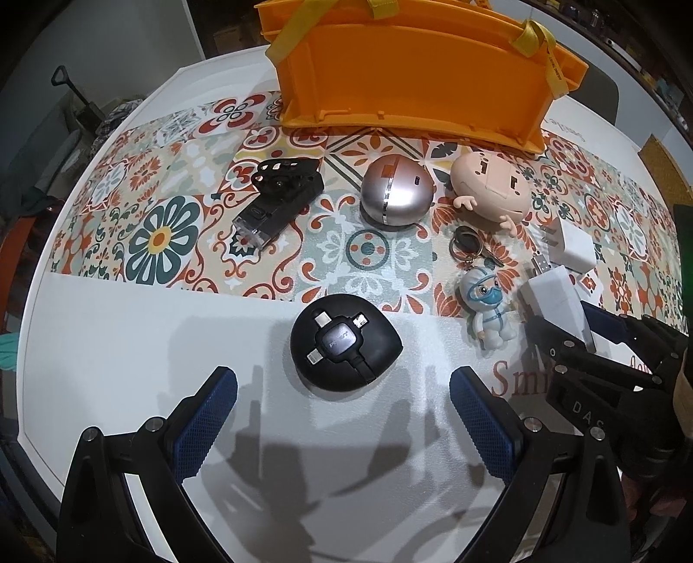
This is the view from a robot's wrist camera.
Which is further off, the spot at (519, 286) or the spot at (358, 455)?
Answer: The spot at (519, 286) sits farther back.
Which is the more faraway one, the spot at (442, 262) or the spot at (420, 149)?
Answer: The spot at (420, 149) is more distant.
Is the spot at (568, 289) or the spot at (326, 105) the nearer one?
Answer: Closer: the spot at (568, 289)
